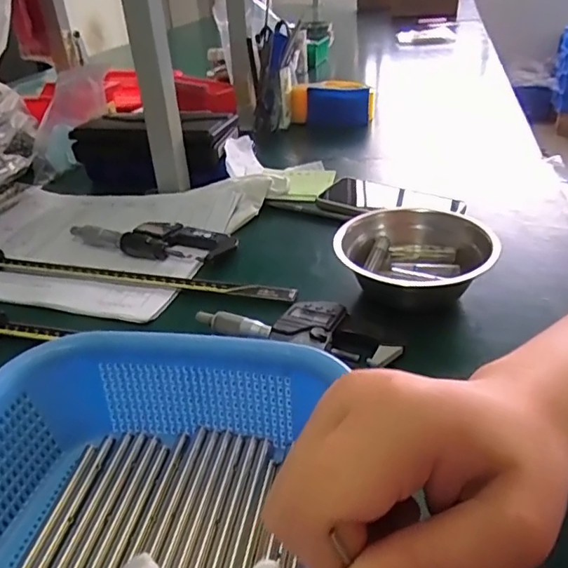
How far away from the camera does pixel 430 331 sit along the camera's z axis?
1.338ft

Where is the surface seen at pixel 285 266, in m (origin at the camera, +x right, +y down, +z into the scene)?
(0.002, -0.016, 0.506)

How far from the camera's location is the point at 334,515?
5.26 inches

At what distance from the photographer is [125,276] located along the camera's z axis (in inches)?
19.43

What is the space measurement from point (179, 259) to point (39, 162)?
0.971 ft

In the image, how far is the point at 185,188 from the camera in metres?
0.633

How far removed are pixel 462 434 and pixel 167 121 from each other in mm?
519

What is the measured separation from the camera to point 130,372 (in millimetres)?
319

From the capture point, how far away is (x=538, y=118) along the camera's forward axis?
2597 mm

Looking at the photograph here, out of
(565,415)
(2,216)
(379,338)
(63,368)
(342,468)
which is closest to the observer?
(342,468)

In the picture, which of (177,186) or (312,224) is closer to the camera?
(312,224)

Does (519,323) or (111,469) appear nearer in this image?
(111,469)

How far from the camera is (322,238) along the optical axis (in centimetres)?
53.6

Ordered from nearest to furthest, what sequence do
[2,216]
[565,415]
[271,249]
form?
[565,415] → [271,249] → [2,216]

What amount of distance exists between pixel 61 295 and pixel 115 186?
240 mm

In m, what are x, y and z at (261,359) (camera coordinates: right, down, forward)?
(-0.012, 0.042, 0.296)

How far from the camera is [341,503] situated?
5.31 inches

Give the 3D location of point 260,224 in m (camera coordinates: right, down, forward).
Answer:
(-0.026, -0.065, 0.579)

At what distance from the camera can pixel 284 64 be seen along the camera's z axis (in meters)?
0.782

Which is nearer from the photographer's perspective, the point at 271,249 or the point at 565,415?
the point at 565,415

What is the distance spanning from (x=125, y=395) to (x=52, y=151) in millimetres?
486

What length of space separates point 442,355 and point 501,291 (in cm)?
9.6

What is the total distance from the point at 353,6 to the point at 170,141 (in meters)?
1.841
